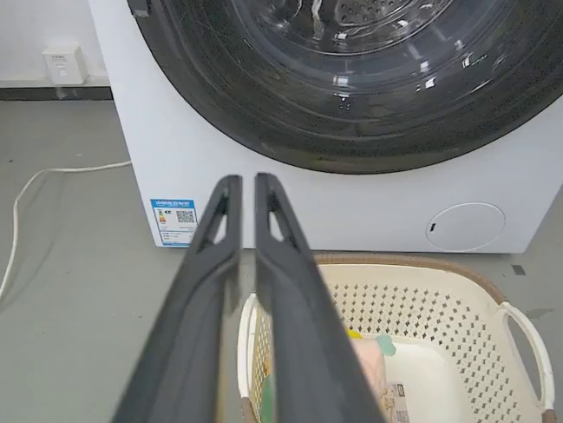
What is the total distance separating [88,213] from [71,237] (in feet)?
0.212

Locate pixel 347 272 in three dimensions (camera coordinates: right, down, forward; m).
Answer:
(0.081, 0.076, 0.554)

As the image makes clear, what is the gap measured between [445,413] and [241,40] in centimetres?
51.4

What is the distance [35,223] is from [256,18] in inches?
24.38

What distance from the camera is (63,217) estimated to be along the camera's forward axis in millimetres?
813

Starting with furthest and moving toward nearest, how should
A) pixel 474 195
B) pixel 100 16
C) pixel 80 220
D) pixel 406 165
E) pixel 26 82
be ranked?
pixel 26 82 > pixel 80 220 > pixel 474 195 > pixel 406 165 > pixel 100 16

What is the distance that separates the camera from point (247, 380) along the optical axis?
0.429 meters

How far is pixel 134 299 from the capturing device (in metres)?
0.681

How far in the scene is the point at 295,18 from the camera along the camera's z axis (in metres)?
0.477

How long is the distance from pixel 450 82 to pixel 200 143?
31.4 cm

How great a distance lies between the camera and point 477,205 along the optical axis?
2.053 feet

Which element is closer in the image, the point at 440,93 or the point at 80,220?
the point at 440,93

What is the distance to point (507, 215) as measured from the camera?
641mm

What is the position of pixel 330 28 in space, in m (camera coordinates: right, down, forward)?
(0.058, -0.217, 0.486)

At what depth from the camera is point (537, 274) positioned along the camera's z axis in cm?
71.3

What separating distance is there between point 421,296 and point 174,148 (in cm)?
37.8

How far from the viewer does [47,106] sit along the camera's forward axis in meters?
1.127

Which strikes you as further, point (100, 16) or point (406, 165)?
point (406, 165)

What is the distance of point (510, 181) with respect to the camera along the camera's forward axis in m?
0.593

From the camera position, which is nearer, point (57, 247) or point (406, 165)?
point (406, 165)

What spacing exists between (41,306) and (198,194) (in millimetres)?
321

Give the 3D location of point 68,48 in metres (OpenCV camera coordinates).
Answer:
(-0.550, -0.416, 1.016)

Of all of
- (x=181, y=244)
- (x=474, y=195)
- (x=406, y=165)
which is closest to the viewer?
(x=406, y=165)
